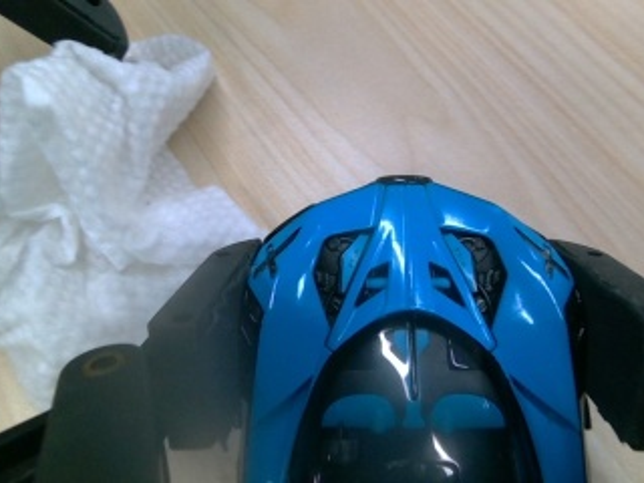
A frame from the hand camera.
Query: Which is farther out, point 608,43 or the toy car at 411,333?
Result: Point 608,43.
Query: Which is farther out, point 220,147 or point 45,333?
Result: Point 220,147.
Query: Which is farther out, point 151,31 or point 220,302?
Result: Point 151,31.
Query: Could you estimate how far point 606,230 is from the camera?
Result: 11.8 cm.
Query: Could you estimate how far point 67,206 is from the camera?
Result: 11.9 cm.
